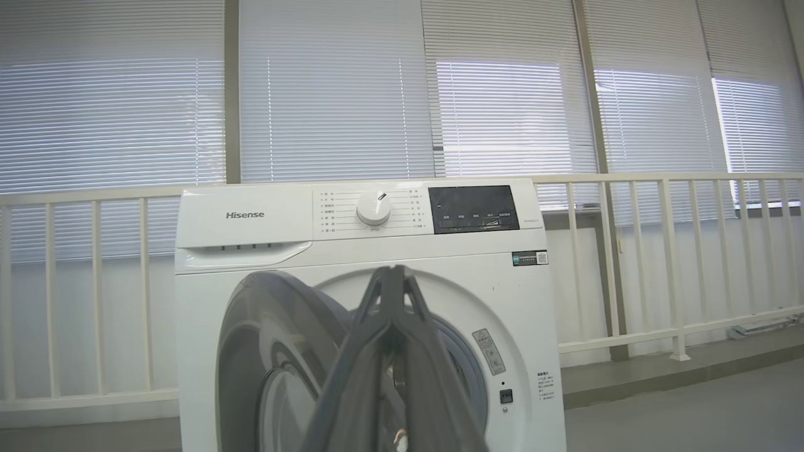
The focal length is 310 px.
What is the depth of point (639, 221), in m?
1.352
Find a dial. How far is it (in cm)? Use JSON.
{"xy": [374, 208], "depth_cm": 47.9}
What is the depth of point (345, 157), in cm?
138.8
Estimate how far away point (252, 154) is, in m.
1.329
